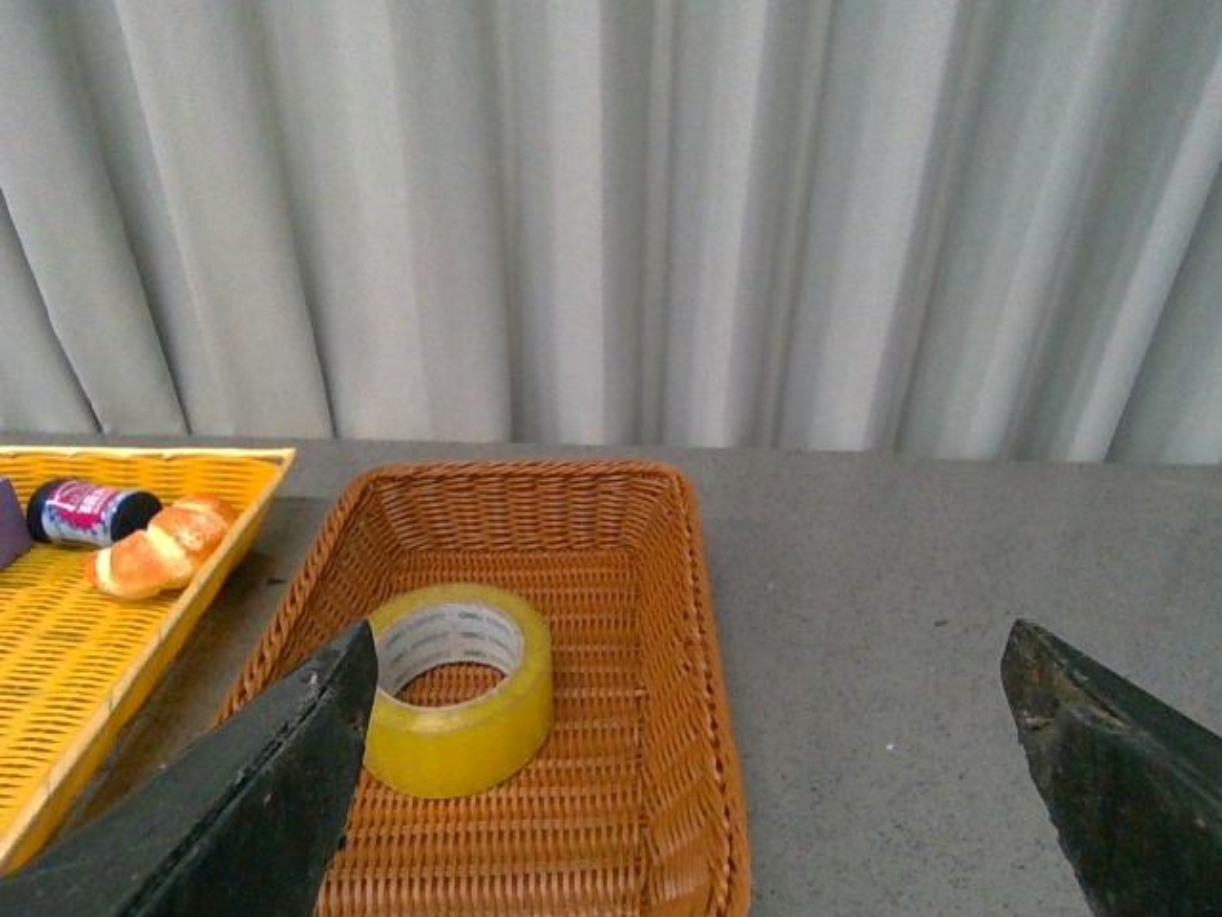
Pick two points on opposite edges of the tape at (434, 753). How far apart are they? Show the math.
True size: about 11.4 cm
Edge pixels: (459, 585), (459, 795)
Apparent size = 795 - 585 = 210 px
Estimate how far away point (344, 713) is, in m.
0.089
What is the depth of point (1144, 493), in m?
0.664
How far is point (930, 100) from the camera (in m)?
0.570
